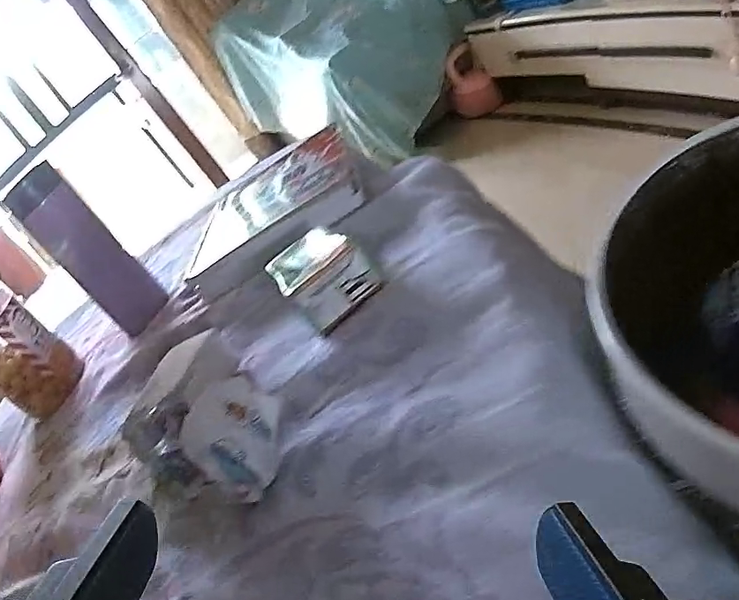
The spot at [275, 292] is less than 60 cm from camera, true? yes
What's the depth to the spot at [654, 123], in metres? about 1.156 m
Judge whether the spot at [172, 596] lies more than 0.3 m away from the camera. no
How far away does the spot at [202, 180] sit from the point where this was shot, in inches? about 105.9 in
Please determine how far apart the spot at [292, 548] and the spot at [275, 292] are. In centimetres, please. about 20.6 cm
